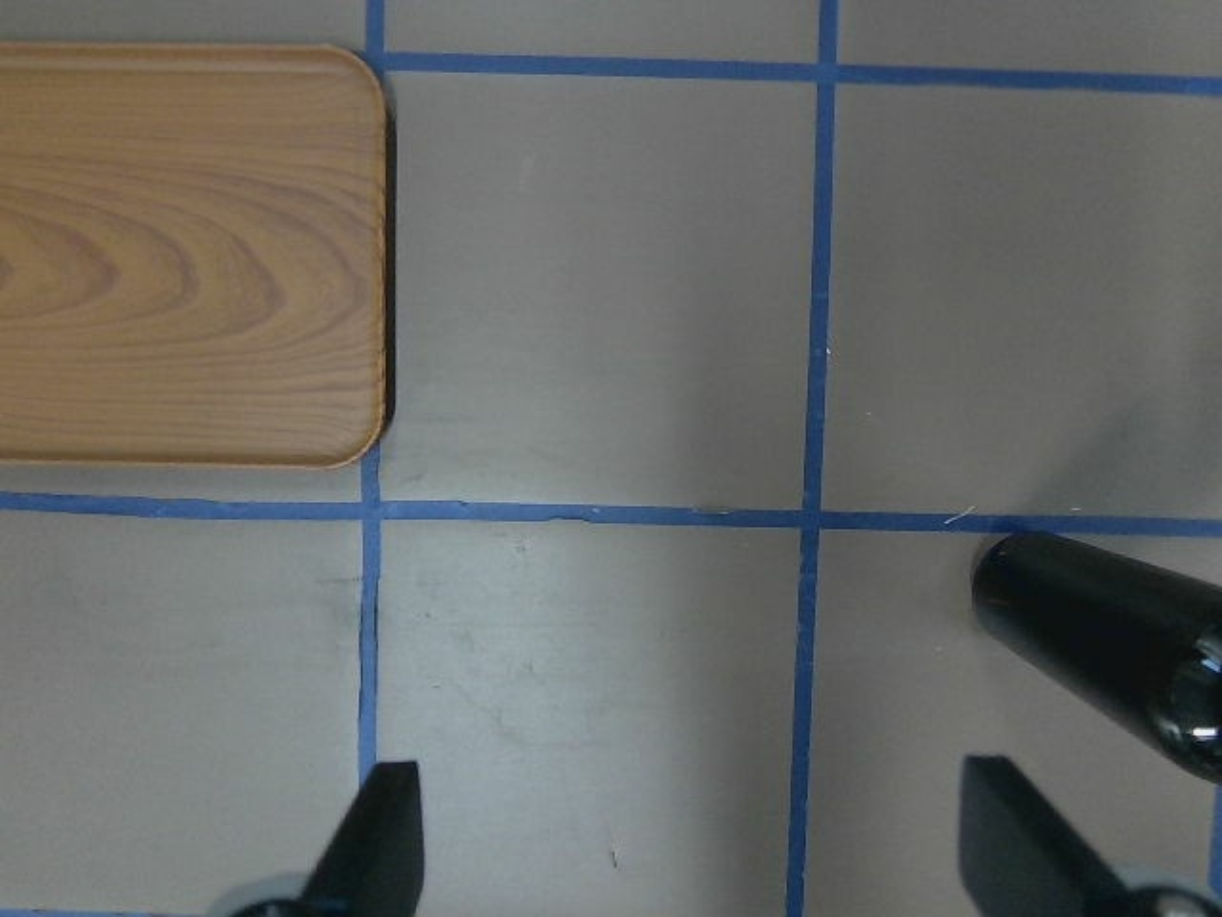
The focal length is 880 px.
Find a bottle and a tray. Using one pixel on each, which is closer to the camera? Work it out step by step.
Bottle: pixel (1098, 640), depth ≈ 36.0 cm
Tray: pixel (170, 247), depth ≈ 47.3 cm
Compare the depths: 36.0 < 47.3
Closer: bottle
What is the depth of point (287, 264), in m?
0.473
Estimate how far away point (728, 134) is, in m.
0.473
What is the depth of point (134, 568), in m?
0.485
